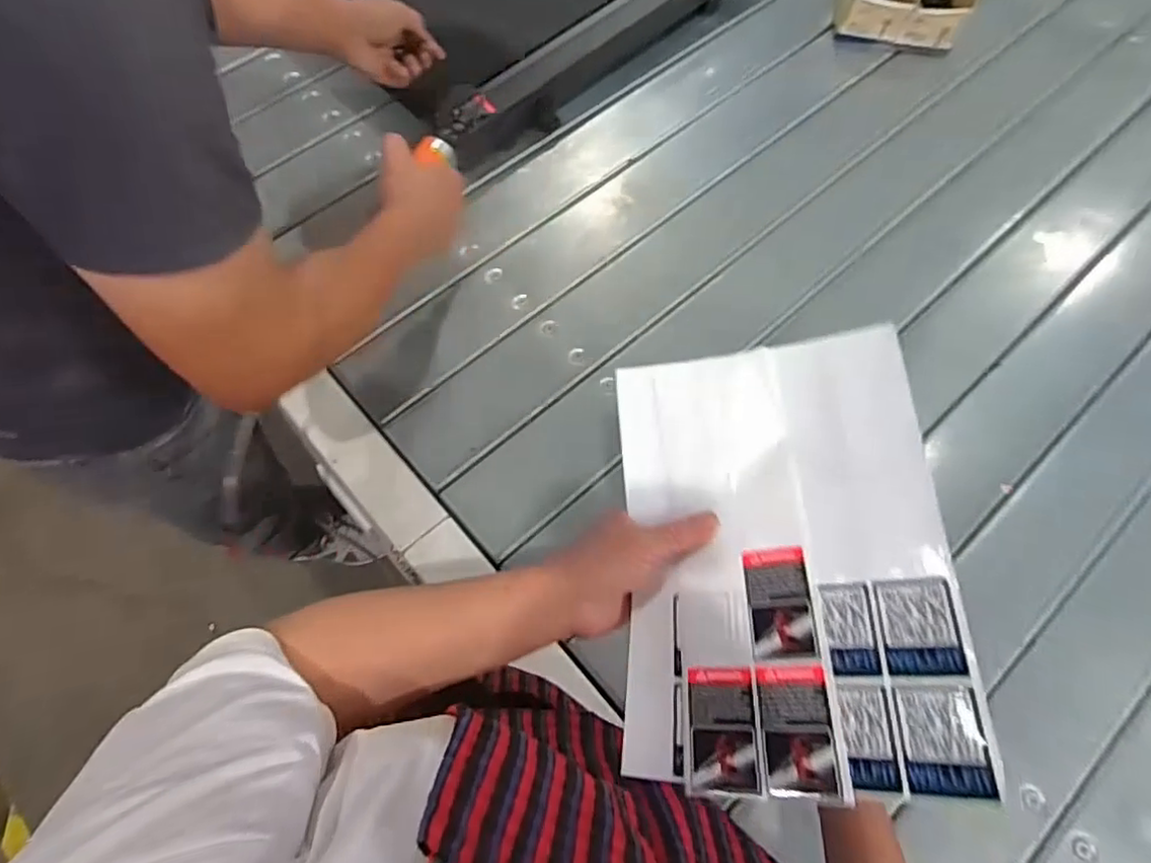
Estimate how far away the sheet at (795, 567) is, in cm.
38.3
